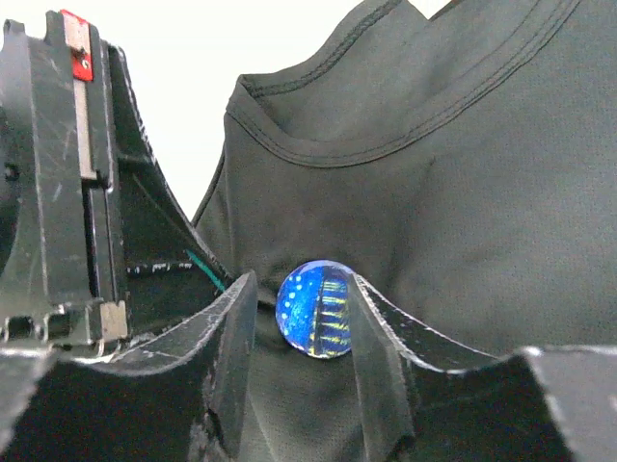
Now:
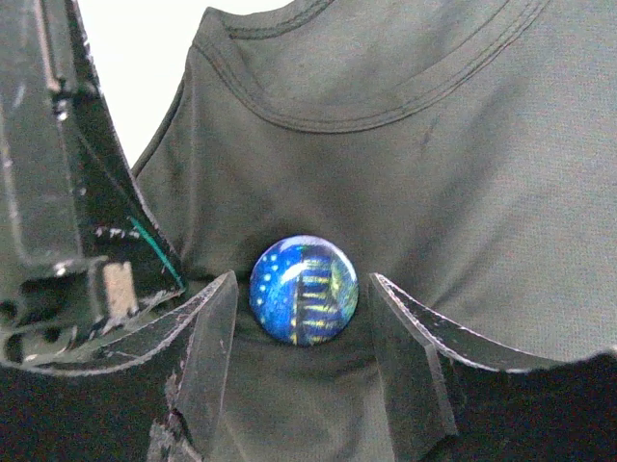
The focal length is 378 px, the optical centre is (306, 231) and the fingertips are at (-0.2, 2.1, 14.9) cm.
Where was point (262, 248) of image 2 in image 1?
[289, 270]
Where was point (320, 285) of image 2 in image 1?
[337, 305]
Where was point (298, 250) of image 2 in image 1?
[319, 273]
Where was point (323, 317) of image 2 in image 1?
[338, 334]
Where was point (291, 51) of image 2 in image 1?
[313, 98]
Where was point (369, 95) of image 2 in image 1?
[377, 129]
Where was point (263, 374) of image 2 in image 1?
[288, 383]
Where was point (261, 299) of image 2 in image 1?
[286, 314]
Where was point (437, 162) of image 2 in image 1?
[438, 183]
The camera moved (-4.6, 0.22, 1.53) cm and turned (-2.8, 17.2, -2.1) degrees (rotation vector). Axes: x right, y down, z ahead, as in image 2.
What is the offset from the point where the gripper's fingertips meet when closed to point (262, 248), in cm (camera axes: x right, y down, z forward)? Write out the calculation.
In image 1: (289, 270)
Lens distortion: small
With the camera's turn undone = (289, 270) rotated by (2.8, -17.2, 2.1) degrees = (169, 250)
Parallax in x = 169 - 262 = -93 px
Pixels from centre = 169 - 306 = -137 px
Depth = (focal length * move right - pixels from centre * move ahead) / parallax = (378 * (-4.6) - (-137) * 1.53) / (-93) = (-1738.8 - (-209.61)) / (-93) = -1529.19 / (-93) = 16.4 cm
Right of the camera = (x - centre x) * depth / focal length = (262 - 306) * 16.4 / 378 = -1.9 cm
Down from the camera = (y - centre y) * depth / focal length = (248 - 231) * 16.4 / 378 = 0.7 cm
Offset = (right, down, depth) - fingertips = (-1.9, 0.7, 16.4) - (-0.2, 2.1, 14.9) = (-1.7, -1.4, 1.5) cm
Between the fingers? no
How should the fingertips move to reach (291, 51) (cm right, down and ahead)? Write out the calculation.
In image 1: (313, 98)
Lens distortion: small
With the camera's turn undone = (313, 98) rotated by (2.8, -17.2, 2.1) degrees = (201, 69)
Parallax in x = 201 - 291 = -90 px
Pixels from centre = 201 - 306 = -105 px
Depth = (focal length * move right - pixels from centre * move ahead) / parallax = (378 * (-4.6) - (-105) * 1.53) / (-90) = (-1738.8 - (-160.65)) / (-90) = -1578.15 / (-90) = 17.5 cm
Right of the camera = (x - centre x) * depth / focal length = (291 - 306) * 17.5 / 378 = -0.7 cm
Down from the camera = (y - centre y) * depth / focal length = (51 - 231) * 17.5 / 378 = -8.3 cm
Offset = (right, down, depth) - fingertips = (-0.7, -8.3, 17.5) - (-0.2, 2.1, 14.9) = (-0.5, -10.4, 2.6) cm
Between the fingers? no
